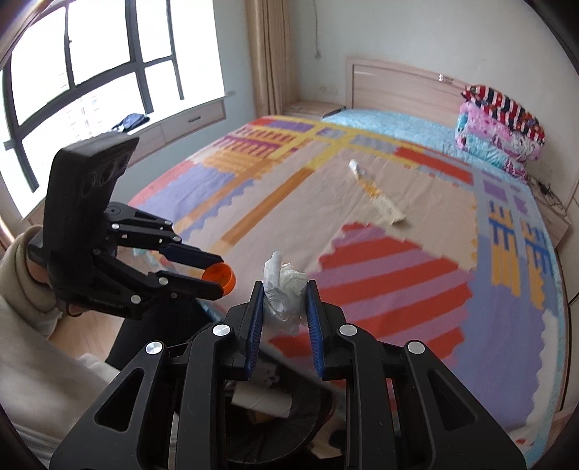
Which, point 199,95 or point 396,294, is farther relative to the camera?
point 199,95

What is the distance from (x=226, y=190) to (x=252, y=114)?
68.35 inches

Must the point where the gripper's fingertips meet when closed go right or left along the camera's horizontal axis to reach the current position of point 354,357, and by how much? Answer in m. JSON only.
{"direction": "right", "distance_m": 0.020}

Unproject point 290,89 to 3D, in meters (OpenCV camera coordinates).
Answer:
(0.014, -1.458, 1.870)

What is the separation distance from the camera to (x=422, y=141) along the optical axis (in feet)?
3.568

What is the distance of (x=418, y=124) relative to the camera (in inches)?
53.82

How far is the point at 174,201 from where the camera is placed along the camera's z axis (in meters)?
0.352

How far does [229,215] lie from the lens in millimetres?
309

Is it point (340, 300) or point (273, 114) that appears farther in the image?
point (273, 114)

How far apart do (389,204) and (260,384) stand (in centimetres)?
37.4

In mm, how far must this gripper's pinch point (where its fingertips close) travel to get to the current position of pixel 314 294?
30

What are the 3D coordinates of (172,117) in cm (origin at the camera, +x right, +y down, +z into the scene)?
(-81.6, -82.9, 124.2)

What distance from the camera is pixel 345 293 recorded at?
21.0 cm

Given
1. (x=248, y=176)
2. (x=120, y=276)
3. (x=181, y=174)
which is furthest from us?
(x=181, y=174)

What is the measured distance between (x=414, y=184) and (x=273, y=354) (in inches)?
12.81

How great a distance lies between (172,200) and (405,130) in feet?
4.965

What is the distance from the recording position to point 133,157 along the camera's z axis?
1.134 m

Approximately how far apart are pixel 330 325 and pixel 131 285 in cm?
12.9

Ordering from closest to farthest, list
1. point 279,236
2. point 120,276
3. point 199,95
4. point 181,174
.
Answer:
point 120,276
point 279,236
point 181,174
point 199,95

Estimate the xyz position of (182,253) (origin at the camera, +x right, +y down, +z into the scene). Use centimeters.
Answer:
(-9.4, 1.6, 18.0)

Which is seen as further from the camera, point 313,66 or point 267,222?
point 313,66

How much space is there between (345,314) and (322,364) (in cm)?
13.9

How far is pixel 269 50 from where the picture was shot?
1.365 meters

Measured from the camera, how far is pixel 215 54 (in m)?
1.231

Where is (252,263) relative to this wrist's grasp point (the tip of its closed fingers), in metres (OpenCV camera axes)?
(-0.042, -0.006, 0.119)

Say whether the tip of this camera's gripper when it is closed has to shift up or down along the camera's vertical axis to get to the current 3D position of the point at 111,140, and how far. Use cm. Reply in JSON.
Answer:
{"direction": "up", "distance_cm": 10.0}

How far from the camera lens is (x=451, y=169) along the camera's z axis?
350 millimetres
